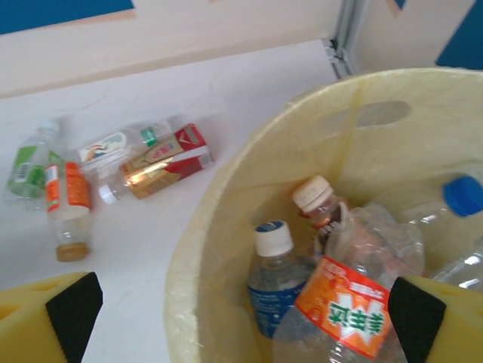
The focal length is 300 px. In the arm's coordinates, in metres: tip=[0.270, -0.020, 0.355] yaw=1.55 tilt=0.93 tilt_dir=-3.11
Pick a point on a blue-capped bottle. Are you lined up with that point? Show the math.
Blue-capped bottle: pixel (281, 272)
Going straight down, the gripper lands at: (257, 312)
Offset right in the picture ≈ 0.019 m
Offset up in the picture ≈ 0.028 m
Picture right, in the arm's axes = (cos(yaw), sin(yaw)) = (cos(1.55), sin(1.55)) = (0.021, 1.000)
Picture up, in the arm's axes = (-sin(yaw), cos(yaw)) = (-1.000, 0.021)
Move = offset right * picture right + offset up * picture up = 0.019 * (0.021, 1.000) + 0.028 * (-1.000, 0.021) = (-0.028, 0.020) m
Target = tip + move = (0.270, -0.020) + (-0.028, 0.020) = (0.242, 0.000) m
Length of the move = sqrt((-0.028)^2 + 0.020^2) = 0.034 m
Lined up (within 0.02 m)? 0.034 >= 0.02, so no
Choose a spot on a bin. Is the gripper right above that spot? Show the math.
Bin: pixel (374, 131)
Going straight down, the gripper lands at: (257, 312)
Offset right in the picture ≈ 0.094 m
Offset up in the picture ≈ 0.124 m
Picture right, in the arm's axes = (cos(yaw), sin(yaw)) = (cos(1.55), sin(1.55)) = (0.021, 1.000)
Picture up, in the arm's axes = (-sin(yaw), cos(yaw)) = (-1.000, 0.021)
Move = offset right * picture right + offset up * picture up = 0.094 * (0.021, 1.000) + 0.124 * (-1.000, 0.021) = (-0.122, 0.097) m
Target = tip + move = (0.270, -0.020) + (-0.122, 0.097) = (0.148, 0.077) m
Length of the move = sqrt((-0.122)^2 + 0.097^2) = 0.156 m
Lined up (within 0.02 m)? 0.156 >= 0.02, so no
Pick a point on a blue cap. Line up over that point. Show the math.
Blue cap: pixel (463, 192)
Going straight down, the gripper lands at: (257, 312)
Offset right in the picture ≈ 0.164 m
Offset up in the picture ≈ 0.083 m
Picture right, in the arm's axes = (cos(yaw), sin(yaw)) = (cos(1.55), sin(1.55)) = (0.021, 1.000)
Picture up, in the arm's axes = (-sin(yaw), cos(yaw)) = (-1.000, 0.021)
Move = offset right * picture right + offset up * picture up = 0.164 * (0.021, 1.000) + 0.083 * (-1.000, 0.021) = (-0.080, 0.166) m
Target = tip + move = (0.270, -0.020) + (-0.080, 0.166) = (0.190, 0.146) m
Length of the move = sqrt((-0.080)^2 + 0.166^2) = 0.184 m
Lined up already (within 0.02 m)? 0.184 >= 0.02, so no
